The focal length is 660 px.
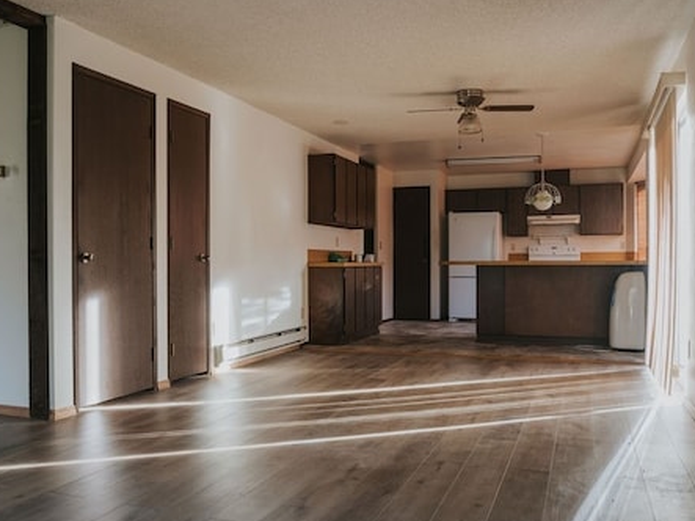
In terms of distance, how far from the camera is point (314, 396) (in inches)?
177

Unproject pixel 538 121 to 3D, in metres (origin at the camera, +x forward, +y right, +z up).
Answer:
(6.89, 1.96, 1.43)

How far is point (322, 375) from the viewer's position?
5.32 metres

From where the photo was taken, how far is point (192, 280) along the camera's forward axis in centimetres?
514

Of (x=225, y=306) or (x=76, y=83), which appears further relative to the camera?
(x=225, y=306)

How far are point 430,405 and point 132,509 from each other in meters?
2.28

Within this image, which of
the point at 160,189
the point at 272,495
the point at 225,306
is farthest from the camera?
the point at 225,306

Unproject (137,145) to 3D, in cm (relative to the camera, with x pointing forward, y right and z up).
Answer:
(449, -147, 80)

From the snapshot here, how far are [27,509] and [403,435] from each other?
1856mm

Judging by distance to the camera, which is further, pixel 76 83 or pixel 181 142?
pixel 181 142

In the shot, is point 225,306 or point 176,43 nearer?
point 176,43

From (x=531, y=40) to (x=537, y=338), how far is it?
3.81 meters

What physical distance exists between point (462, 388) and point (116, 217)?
8.88 ft

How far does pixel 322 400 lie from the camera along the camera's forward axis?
434cm

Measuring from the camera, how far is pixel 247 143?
603 cm

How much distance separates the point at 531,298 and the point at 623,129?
7.24 ft

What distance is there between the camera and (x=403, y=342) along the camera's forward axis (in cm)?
738

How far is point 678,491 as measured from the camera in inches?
106

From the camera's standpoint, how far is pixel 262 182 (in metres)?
6.31

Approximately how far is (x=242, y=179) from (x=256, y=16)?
227 centimetres

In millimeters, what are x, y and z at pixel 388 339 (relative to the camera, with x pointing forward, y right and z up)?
(7679, 468, -923)

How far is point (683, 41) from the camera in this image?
4.43 metres

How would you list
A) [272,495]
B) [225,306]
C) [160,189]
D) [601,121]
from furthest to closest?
[601,121]
[225,306]
[160,189]
[272,495]
